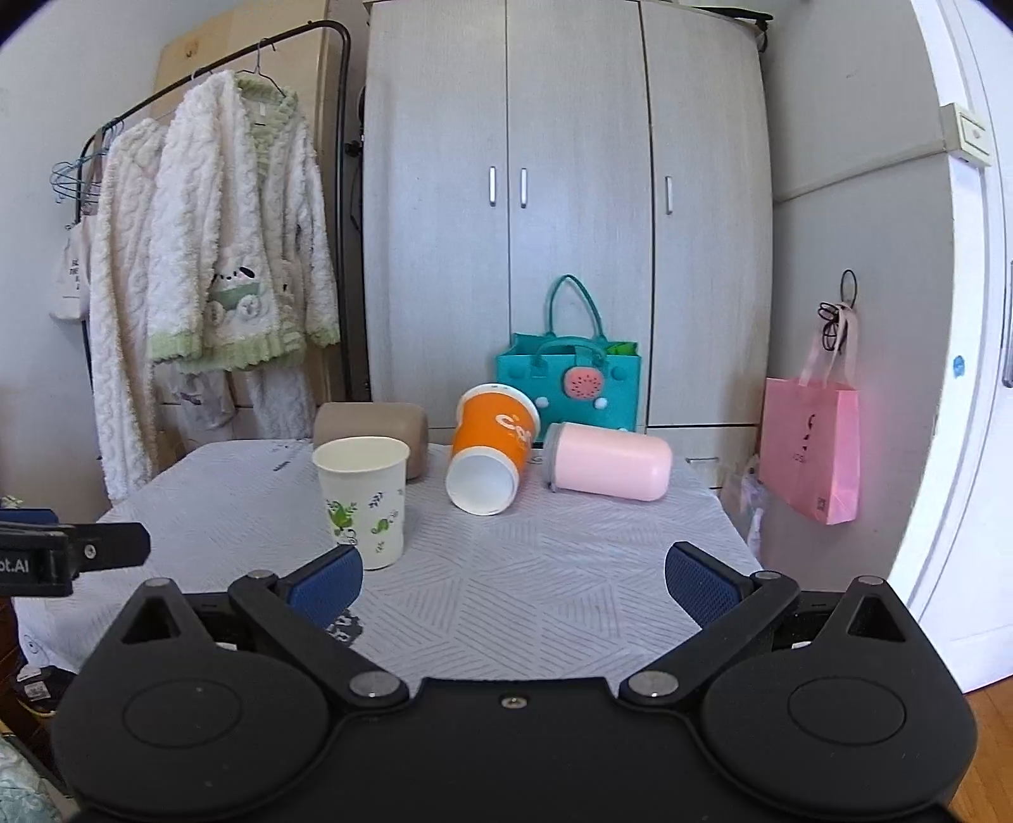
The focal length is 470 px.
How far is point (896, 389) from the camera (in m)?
0.632
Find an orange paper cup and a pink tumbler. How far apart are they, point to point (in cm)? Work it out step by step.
Orange paper cup: at (497, 421), depth ~ 42.9 cm
Pink tumbler: at (585, 458), depth ~ 41.7 cm
Offset in the image plane ~ 8.5 cm
Depth offset = 42.9 - 41.7 = 1.2 cm
Straight-line distance = sqrt(offset in the image plane**2 + depth offset**2) = sqrt(8.5**2 + 1.2**2) = 8.6 cm
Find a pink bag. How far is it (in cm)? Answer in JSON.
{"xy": [810, 418], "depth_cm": 84.8}
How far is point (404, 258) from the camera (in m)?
1.057
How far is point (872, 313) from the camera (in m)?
0.692
